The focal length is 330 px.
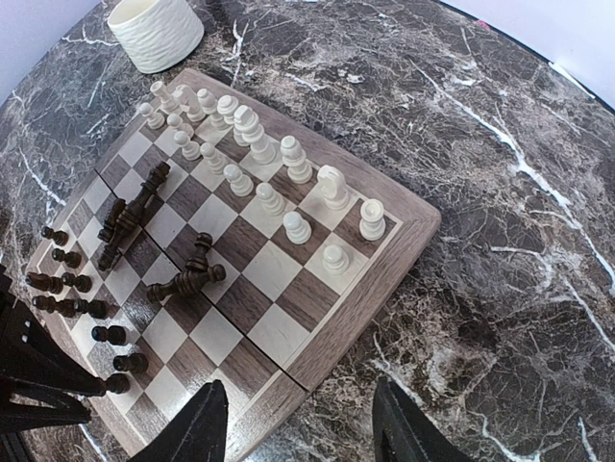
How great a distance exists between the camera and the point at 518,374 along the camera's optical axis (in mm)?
180

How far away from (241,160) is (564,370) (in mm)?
295

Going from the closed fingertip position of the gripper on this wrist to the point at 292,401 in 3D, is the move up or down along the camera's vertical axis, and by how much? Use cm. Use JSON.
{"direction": "down", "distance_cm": 5.3}

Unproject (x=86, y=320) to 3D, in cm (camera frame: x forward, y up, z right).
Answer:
(23.5, -7.5, -18.2)

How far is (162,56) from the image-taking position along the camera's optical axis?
1.068ft

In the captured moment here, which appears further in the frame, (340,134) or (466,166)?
(340,134)

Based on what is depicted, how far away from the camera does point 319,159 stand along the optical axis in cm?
23.6

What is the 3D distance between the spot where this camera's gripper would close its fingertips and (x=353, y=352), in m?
0.127

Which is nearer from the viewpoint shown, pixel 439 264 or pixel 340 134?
pixel 439 264

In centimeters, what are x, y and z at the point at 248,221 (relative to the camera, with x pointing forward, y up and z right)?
(23.0, 0.7, -3.5)

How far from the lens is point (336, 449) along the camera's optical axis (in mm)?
191

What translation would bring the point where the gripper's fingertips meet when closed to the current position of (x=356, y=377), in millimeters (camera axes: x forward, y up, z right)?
(112, -46, 38)

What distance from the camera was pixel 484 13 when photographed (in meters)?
0.291

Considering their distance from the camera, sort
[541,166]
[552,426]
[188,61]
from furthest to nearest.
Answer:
[188,61] > [541,166] > [552,426]

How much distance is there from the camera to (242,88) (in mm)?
309

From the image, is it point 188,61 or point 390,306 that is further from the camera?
point 188,61

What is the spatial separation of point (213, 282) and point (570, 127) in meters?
0.338

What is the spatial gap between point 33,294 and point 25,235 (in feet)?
0.285

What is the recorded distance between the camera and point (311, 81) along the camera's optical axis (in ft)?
0.961

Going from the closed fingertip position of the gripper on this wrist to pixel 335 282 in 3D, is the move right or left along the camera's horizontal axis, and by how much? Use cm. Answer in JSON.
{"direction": "right", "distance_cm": 2.3}

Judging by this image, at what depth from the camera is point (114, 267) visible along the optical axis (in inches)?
9.56

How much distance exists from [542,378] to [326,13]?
1.357 ft

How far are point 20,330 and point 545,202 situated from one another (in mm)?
379

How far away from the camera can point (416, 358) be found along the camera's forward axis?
201mm

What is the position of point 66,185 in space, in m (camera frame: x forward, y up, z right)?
(0.327, 0.056, -0.280)

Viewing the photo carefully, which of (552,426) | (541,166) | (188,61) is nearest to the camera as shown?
(552,426)

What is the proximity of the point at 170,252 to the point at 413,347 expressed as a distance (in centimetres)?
18.8
